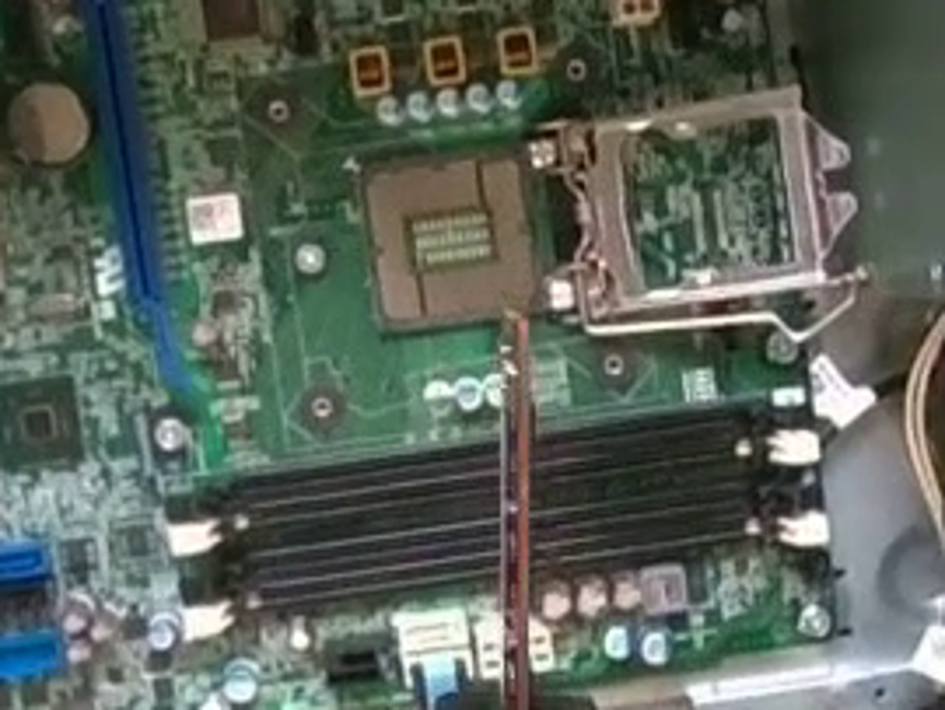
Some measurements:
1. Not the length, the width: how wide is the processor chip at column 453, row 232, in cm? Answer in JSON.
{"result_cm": 4.0}
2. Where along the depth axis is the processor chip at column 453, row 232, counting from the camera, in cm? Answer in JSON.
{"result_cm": 34.9}
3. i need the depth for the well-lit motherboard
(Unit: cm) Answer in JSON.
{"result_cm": 34.7}
